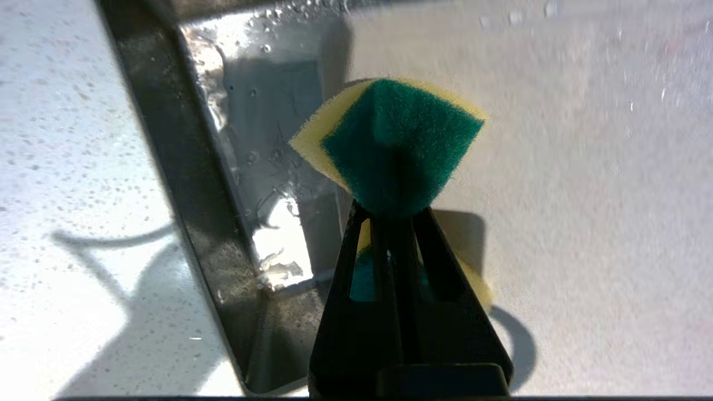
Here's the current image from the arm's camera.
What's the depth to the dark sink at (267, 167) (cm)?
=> Roughly 49.4 centimeters from the viewpoint.
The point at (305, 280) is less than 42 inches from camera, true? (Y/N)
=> Y
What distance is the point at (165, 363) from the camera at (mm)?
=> 289 millimeters, roughly.
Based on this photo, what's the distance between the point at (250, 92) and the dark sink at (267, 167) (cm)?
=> Looks like 10.3 centimeters.
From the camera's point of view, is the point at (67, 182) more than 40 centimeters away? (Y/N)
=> N
